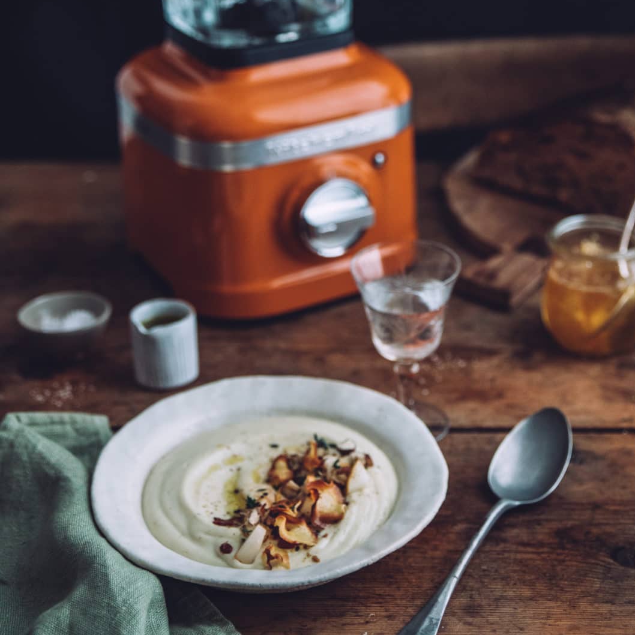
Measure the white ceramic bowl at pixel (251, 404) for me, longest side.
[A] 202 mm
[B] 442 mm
[A]
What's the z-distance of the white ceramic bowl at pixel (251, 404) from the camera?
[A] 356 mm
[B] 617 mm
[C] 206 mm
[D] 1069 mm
[D]
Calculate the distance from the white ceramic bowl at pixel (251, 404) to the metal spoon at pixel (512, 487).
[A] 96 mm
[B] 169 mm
[B]
